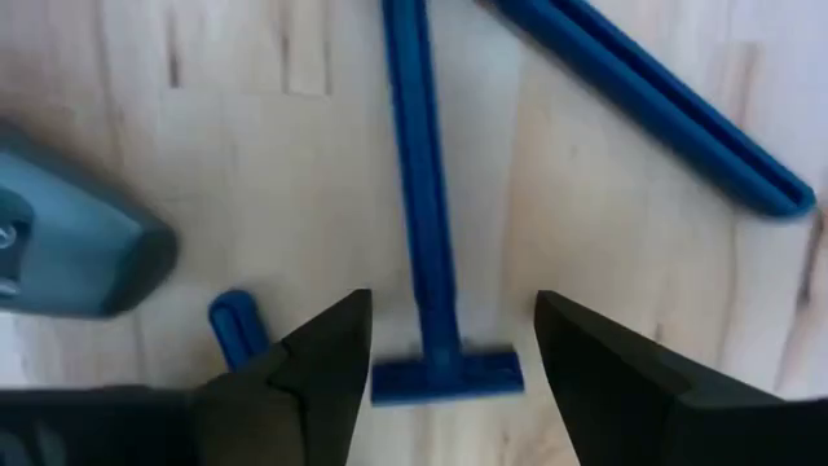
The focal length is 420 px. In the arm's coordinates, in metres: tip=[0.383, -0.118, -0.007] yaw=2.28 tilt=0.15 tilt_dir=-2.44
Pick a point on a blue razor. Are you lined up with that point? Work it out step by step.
Blue razor: at (427, 246)
Spot straight below the gripper: (454, 306)
Error right in the picture ≈ -0.007 m
Error up in the picture ≈ 0.016 m
Picture right, in the arm's axes = (cos(yaw), sin(yaw)) = (cos(2.28), sin(2.28)) = (-0.651, 0.759)
Picture up, in the arm's axes = (-sin(yaw), cos(yaw)) = (-0.759, -0.651)
Move = error right × picture right + error up × picture up = -0.007 × (-0.651, 0.759) + 0.016 × (-0.759, -0.651) = (-0.008, -0.016) m
Goal = tip + move = (0.383, -0.118) + (-0.008, -0.016) = (0.375, -0.134) m
Distance to move = √((-0.008)² + (-0.016)²) = 0.018 m
Lined up (within 0.02 m)? 0.018 < 0.02, so yes
